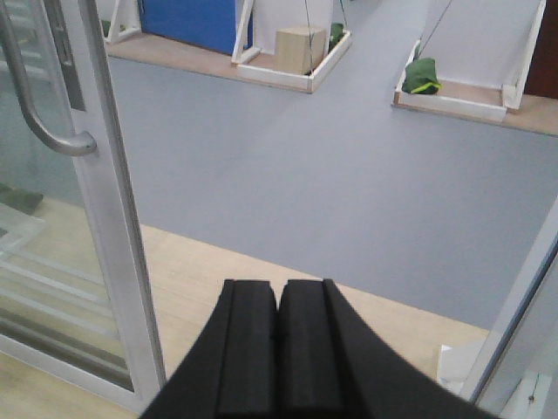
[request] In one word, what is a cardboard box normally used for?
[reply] Storage
[request] Can you tell how far the cardboard box at (301, 48) is from the camera (centimetres)? Answer in a sentence.
[reply] The cardboard box at (301, 48) has a depth from the camera of 274 cm.
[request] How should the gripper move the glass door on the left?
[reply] Hold it by its curved metal handle and swing it slowly, without pressing on the glass.
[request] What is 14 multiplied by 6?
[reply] 14 multiplied by 6 is 84.
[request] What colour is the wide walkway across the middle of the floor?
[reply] The wide walkway is grey.
